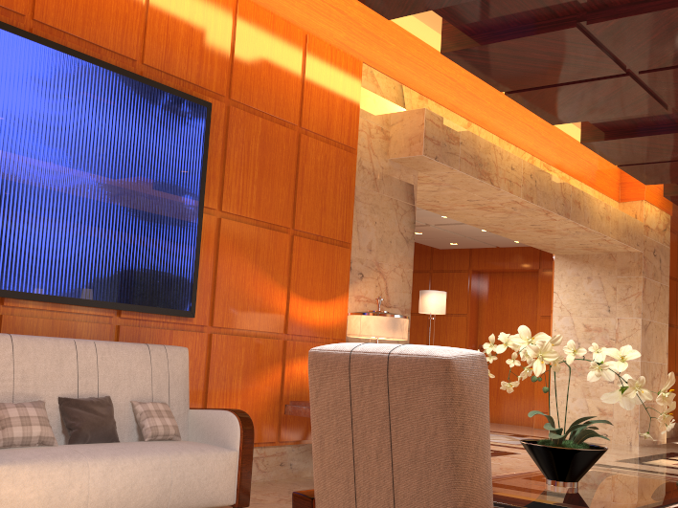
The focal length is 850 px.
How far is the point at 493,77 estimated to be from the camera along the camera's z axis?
699 cm

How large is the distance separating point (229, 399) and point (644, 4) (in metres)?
3.81

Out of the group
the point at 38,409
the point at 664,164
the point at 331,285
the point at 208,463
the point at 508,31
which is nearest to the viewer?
the point at 38,409

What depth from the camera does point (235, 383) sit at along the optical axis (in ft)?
19.3

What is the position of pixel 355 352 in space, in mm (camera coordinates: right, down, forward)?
(39, 234, 2011)

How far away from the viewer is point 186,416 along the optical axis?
508 centimetres

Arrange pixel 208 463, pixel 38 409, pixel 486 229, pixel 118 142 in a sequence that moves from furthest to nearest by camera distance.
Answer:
pixel 486 229, pixel 118 142, pixel 208 463, pixel 38 409

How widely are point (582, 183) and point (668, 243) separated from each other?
9.07 ft

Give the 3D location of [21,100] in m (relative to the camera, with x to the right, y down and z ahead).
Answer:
(-1.72, -0.83, 4.52)

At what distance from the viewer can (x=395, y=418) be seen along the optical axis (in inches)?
74.1

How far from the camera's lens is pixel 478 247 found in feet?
46.8

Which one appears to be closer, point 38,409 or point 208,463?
point 38,409

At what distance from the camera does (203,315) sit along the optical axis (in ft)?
18.6

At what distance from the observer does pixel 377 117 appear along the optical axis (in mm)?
7521

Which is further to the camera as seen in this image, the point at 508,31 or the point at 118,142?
the point at 508,31

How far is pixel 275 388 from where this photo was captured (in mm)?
6243

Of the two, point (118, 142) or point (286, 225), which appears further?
point (286, 225)

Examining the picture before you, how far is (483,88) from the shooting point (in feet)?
30.0

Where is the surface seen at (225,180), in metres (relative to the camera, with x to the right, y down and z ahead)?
(-0.79, -0.51, 5.87)

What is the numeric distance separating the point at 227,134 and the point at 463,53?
194 centimetres

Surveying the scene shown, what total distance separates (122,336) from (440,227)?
25.9ft

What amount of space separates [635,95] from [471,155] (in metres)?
1.58

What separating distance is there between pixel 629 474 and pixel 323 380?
7.86ft
